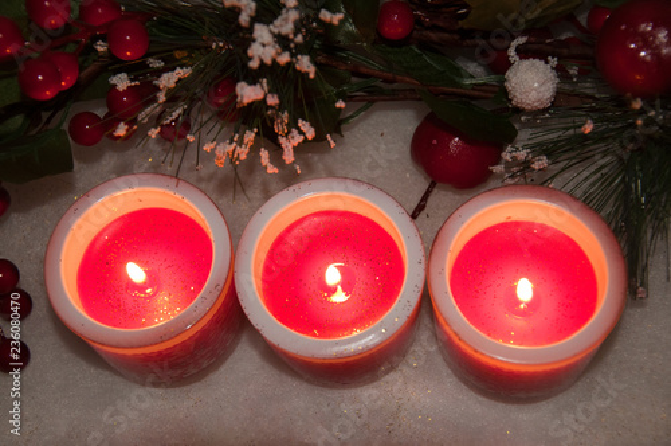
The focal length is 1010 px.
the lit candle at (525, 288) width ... 0.073 m
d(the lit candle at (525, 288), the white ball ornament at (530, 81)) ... 0.077 m
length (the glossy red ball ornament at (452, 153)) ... 0.034 m
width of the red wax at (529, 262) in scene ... 0.056 m
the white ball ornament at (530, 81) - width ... 0.019 m
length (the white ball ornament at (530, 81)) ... 0.027 m
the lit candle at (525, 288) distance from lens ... 0.383 m
